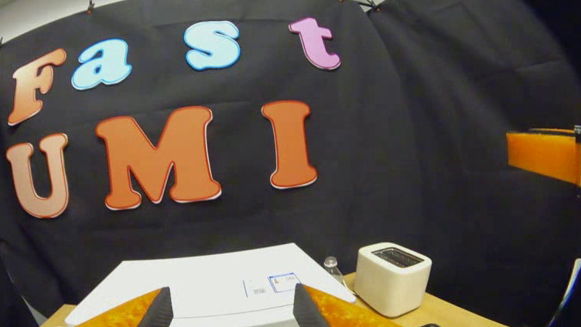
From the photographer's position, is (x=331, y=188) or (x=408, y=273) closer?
(x=408, y=273)

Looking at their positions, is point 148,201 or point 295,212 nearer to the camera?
point 148,201

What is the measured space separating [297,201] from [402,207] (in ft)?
1.288

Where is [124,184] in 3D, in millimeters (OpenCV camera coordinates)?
(-464, 63, 583)

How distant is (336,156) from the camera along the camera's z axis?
81.8cm

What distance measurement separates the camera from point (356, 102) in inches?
33.56

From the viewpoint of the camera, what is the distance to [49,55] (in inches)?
19.36

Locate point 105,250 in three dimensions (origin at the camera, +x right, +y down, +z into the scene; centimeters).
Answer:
(-55.2, 30.3, 55.4)

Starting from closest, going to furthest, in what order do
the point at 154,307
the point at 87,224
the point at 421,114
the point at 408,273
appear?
the point at 154,307, the point at 408,273, the point at 87,224, the point at 421,114

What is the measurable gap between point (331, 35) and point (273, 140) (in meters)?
0.573

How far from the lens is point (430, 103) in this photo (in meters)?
0.774

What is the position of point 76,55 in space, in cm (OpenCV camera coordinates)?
(-69.5, -46.6, 53.8)

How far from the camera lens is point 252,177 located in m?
0.720

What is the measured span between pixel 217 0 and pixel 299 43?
1.246ft

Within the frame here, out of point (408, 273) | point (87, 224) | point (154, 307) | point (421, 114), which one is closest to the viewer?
point (154, 307)

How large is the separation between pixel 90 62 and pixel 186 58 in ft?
1.100

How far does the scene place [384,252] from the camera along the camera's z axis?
0.554 metres

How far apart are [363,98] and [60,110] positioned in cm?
103.7

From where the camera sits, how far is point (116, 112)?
58.3 centimetres

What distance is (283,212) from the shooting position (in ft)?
2.462

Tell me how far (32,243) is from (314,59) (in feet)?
4.219

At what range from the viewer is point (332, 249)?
779 mm
